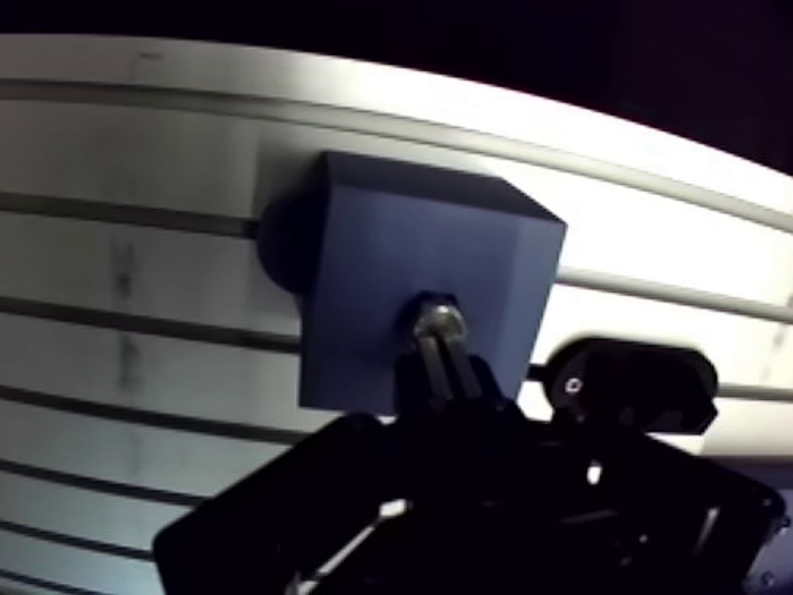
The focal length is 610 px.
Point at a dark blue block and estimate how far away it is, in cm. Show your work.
Pixel: (436, 230)
Endpoints: (310, 278), (544, 307)
Size in pixels = √((544 − 310)² + (307 − 278)²) = 236 px
Actual size ≈ 7.5 cm
Depth = focal length × actual size / size in pixels = 610 × 7.5 / 236 = 19.4 cm
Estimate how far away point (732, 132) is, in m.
0.233
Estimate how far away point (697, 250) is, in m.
0.254
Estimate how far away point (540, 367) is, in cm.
27.7
